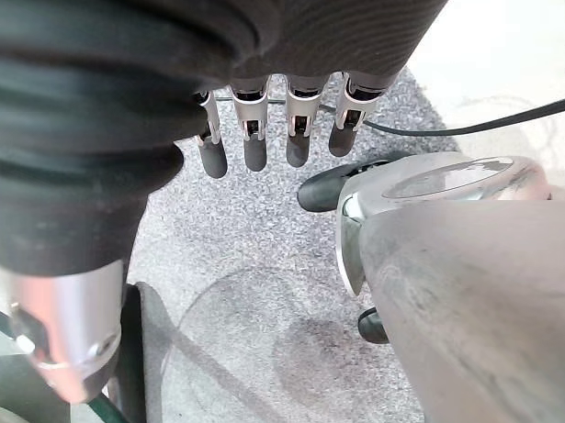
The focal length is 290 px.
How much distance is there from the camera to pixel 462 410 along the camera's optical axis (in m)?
0.07

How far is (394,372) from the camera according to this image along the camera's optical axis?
0.56m

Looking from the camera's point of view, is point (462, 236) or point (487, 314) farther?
point (462, 236)

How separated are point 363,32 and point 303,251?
50.7 centimetres

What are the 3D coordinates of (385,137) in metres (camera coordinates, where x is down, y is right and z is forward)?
(-0.119, 0.167, 0.491)

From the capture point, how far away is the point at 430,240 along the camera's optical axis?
4.30 inches

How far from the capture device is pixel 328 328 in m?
0.57

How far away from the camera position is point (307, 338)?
0.59 metres

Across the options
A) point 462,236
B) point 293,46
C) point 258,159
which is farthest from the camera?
point 258,159

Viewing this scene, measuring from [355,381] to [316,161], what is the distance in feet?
1.45

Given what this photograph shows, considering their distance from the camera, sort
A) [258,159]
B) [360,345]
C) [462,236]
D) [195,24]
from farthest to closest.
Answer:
1. [360,345]
2. [258,159]
3. [462,236]
4. [195,24]

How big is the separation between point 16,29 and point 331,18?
1.98 inches

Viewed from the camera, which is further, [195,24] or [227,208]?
[227,208]

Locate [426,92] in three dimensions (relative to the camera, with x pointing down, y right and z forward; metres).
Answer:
(-0.179, 0.218, 0.468)

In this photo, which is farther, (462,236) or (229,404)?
(229,404)

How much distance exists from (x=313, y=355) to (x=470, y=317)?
23.10 inches

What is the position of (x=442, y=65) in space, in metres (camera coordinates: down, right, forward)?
(-0.214, 0.235, 0.458)

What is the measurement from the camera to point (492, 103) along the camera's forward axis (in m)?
0.45

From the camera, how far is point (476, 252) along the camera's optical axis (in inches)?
3.68

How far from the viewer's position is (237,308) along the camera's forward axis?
0.62 m

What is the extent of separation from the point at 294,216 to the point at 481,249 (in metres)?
0.46

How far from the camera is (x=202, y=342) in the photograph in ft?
2.18

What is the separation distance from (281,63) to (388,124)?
0.46m
